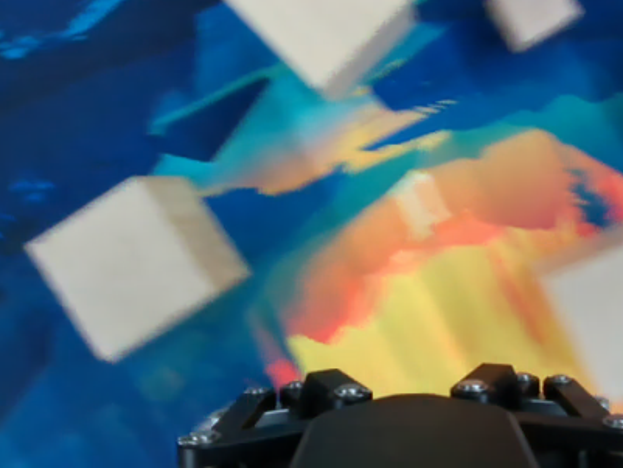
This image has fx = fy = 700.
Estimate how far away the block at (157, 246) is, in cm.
32.6
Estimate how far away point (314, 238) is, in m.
0.367
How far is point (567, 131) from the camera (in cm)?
36.3
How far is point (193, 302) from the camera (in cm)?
30.8
